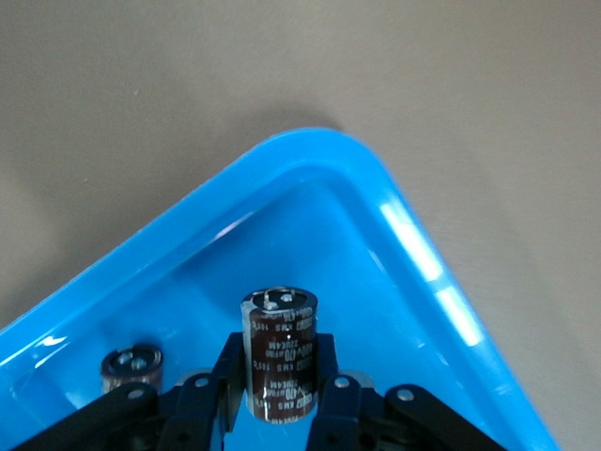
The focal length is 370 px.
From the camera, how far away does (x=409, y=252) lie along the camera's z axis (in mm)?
153

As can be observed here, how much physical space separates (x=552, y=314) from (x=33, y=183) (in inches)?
10.95

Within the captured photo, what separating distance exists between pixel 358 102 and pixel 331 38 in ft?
0.100

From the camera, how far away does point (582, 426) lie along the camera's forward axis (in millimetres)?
214

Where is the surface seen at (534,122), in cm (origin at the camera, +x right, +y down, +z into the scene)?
(10.9, -5.0, 16.9)

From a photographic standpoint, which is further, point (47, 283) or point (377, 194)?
point (47, 283)

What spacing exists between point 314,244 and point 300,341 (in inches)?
2.29

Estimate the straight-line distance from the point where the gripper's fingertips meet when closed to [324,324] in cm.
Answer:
4.0

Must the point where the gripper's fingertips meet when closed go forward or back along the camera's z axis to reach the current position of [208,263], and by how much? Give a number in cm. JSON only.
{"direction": "forward", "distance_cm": 2.1}

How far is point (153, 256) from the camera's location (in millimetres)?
152

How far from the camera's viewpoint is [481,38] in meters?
0.160

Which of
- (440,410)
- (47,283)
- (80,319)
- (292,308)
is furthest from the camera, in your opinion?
(47,283)

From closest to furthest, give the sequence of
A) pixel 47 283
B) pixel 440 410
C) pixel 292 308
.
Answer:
1. pixel 440 410
2. pixel 292 308
3. pixel 47 283

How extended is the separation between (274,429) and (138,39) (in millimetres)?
218

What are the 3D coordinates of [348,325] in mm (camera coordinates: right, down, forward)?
(24, 52, 196)

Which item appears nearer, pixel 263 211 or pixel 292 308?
pixel 292 308

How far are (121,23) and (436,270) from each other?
0.576 feet

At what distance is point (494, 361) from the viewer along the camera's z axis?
16.7 centimetres

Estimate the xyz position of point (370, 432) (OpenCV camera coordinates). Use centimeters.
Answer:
(2.0, 6.0, 10.7)

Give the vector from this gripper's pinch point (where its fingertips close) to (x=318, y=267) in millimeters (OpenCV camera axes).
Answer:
(18, -43, 22)

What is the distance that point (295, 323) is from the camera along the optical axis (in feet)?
0.442

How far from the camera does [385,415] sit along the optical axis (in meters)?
0.108

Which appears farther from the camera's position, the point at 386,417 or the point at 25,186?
the point at 25,186

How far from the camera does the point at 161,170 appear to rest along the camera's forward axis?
17.7cm

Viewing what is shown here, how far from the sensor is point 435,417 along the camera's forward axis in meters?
0.099

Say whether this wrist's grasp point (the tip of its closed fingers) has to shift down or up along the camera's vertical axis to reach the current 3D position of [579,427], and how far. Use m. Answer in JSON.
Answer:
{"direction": "down", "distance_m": 0.055}

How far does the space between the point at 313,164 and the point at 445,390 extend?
0.505ft
